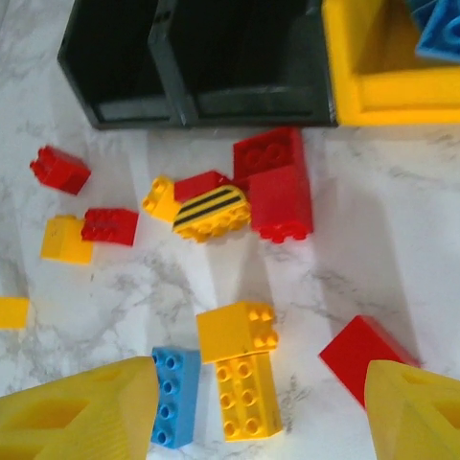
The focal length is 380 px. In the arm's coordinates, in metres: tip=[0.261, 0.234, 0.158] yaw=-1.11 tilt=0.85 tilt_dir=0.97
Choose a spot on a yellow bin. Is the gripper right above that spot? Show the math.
Yellow bin: at (451, 96)
Going straight down, the gripper lands at: (388, 359)
Offset right in the image ≈ 0.052 m
Offset up in the image ≈ 0.129 m
Image right, in the arm's axes = (cos(yaw), sin(yaw)) = (cos(-1.11), sin(-1.11)) = (0.445, -0.896)
Image up, in the arm's axes = (-sin(yaw), cos(yaw)) = (0.896, 0.445)
Move = offset right × image right + offset up × image up = 0.052 × (0.445, -0.896) + 0.129 × (0.896, 0.445) = (0.139, 0.011) m
Goal = tip + move = (0.261, 0.234) + (0.139, 0.011) = (0.400, 0.245) m
Length of the move = √(0.139² + 0.011²) = 0.139 m
Lined up (within 0.02 m)? 0.139 ≥ 0.02, so no
